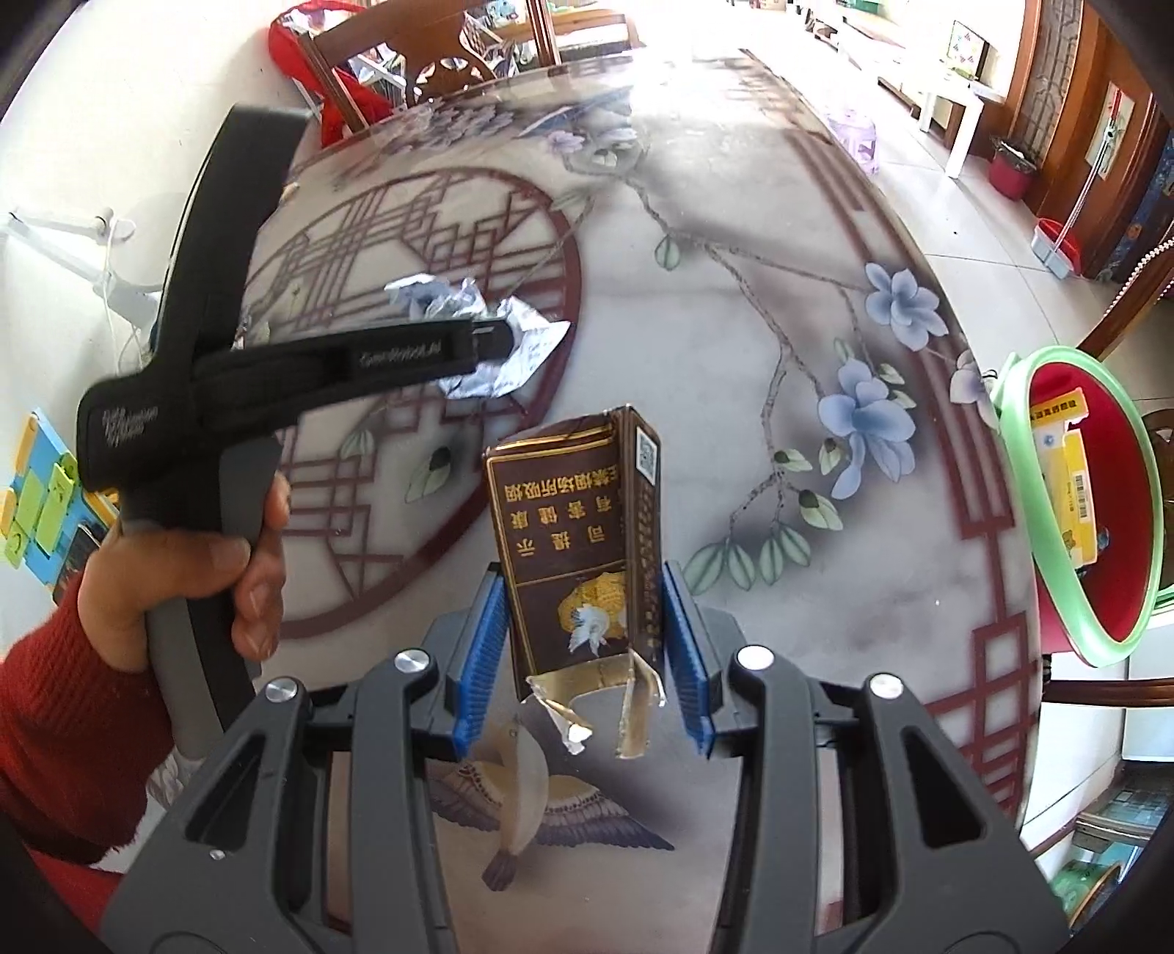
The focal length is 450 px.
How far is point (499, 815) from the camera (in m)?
0.158
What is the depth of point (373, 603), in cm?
21.0
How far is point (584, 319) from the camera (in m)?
0.246
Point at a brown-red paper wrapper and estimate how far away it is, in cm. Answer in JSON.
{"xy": [572, 488], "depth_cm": 11.0}
